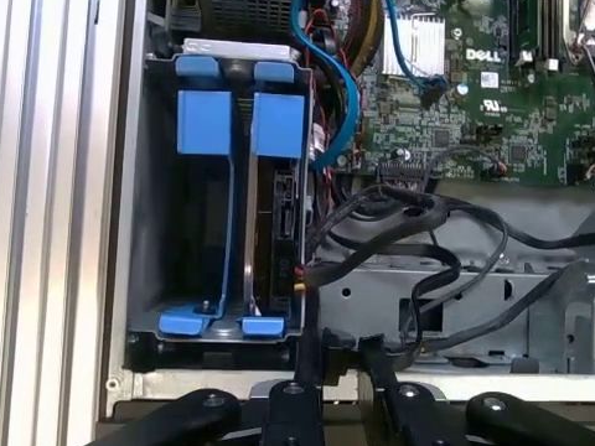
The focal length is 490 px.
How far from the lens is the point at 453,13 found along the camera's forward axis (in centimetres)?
35.3

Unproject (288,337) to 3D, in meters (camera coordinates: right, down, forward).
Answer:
(-0.004, 0.047, 0.201)

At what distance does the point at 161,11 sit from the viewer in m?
0.218

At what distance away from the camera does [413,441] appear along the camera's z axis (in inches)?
3.55

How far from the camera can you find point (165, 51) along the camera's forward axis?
217 mm

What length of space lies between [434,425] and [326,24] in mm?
230

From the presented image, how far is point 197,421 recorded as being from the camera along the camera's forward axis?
0.099 m

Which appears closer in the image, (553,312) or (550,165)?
(553,312)

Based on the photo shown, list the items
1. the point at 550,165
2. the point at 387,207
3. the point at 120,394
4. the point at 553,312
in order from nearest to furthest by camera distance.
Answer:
the point at 120,394
the point at 553,312
the point at 387,207
the point at 550,165

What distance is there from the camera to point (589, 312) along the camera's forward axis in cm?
21.3

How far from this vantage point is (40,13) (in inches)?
13.51

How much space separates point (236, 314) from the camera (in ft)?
0.745

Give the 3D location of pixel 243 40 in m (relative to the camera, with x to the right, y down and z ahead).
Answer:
(-0.035, -0.120, 0.319)

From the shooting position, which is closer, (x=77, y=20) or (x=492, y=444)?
(x=492, y=444)

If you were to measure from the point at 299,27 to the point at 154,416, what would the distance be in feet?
0.664

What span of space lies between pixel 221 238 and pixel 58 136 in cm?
13.4

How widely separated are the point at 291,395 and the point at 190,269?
0.239 meters

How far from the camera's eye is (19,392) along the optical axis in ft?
1.073

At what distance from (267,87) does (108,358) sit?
0.404 ft

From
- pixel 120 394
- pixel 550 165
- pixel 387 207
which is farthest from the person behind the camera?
pixel 550 165

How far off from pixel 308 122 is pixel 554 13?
0.832 ft

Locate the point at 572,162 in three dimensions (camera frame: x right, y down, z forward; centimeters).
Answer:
(20.4, -4.5, 36.1)

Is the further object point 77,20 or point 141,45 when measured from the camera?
point 77,20
